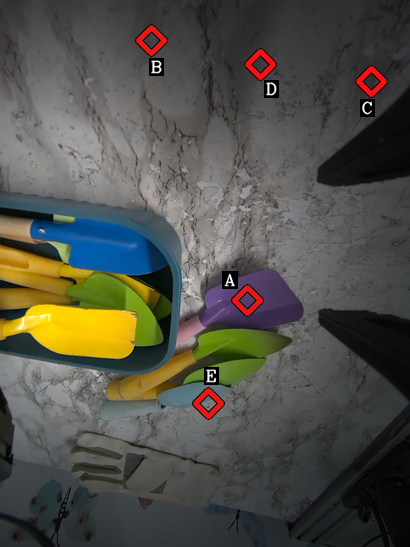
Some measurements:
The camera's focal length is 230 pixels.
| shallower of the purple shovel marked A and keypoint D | keypoint D |
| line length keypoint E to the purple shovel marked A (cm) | 20.0 |
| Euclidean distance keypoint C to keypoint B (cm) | 15.4 |
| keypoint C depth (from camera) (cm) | 15.5 |
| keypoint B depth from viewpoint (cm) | 15.5 |
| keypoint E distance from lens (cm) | 36.0 |
